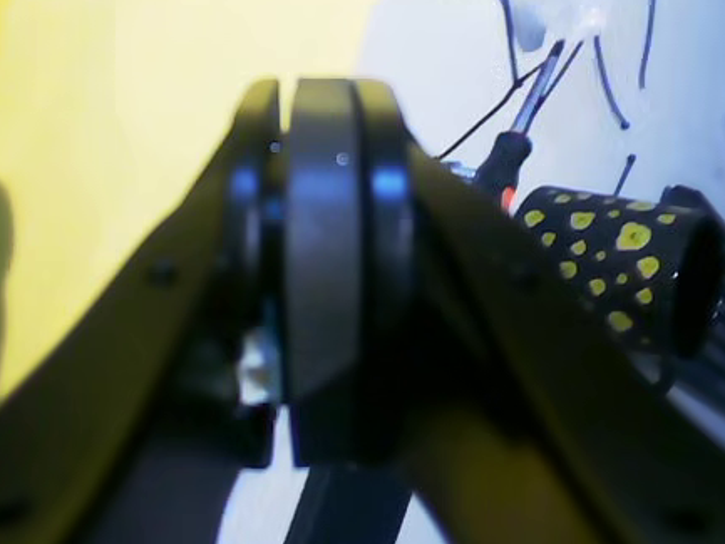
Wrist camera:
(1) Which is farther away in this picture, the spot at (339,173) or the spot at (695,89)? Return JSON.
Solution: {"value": "spot at (695,89)"}
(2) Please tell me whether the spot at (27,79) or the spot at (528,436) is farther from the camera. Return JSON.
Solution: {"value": "spot at (27,79)"}
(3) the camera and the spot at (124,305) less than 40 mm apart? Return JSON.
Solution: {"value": false}
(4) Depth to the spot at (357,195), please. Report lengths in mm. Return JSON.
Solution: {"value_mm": 96}
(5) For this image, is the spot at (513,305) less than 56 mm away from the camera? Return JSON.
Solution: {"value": false}
